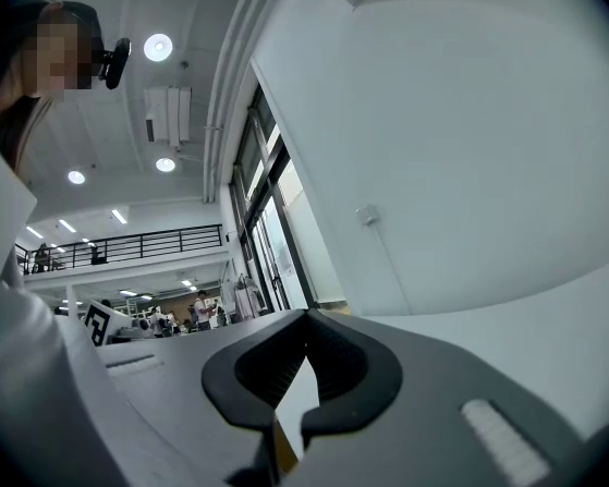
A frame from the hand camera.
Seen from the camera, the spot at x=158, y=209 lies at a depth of four hundred seventeen centimetres.
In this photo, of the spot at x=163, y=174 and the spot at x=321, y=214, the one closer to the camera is the spot at x=321, y=214.
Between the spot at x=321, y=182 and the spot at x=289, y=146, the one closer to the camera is the spot at x=321, y=182.
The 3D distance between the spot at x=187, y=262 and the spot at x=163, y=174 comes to three hundred twenty-three centimetres.
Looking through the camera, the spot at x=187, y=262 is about four hundred twenty-seven centimetres away.
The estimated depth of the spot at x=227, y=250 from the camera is four hundred seventy-six centimetres.
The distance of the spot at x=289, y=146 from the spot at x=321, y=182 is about fifty-three centimetres.
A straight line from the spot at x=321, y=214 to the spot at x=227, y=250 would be four hundred forty-seven centimetres long.
